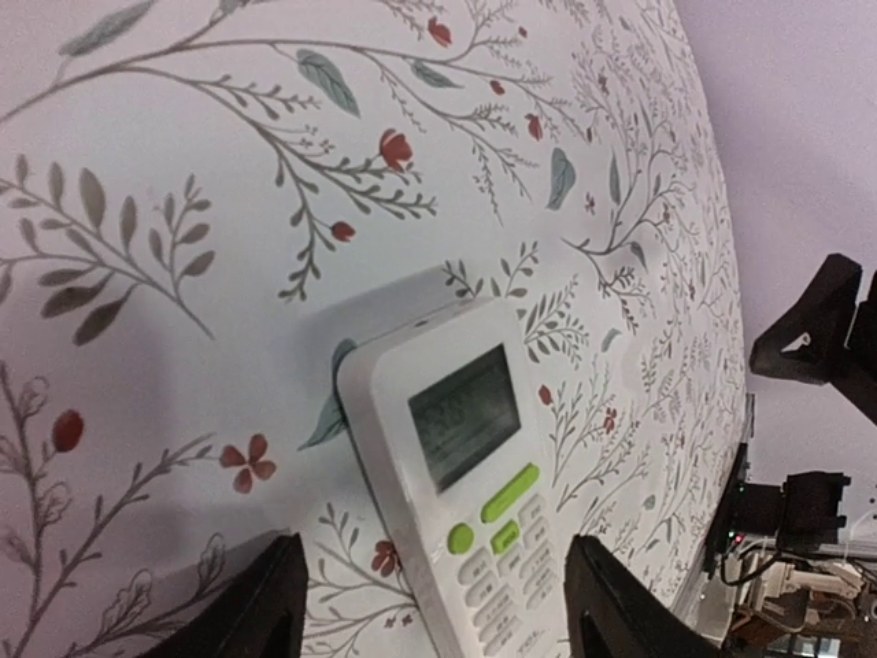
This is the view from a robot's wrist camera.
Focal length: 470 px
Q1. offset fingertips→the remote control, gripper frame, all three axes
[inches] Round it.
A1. Right: 0 inches, up: 0 inches, forward: 1 inch.

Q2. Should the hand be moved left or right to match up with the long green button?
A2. Right.

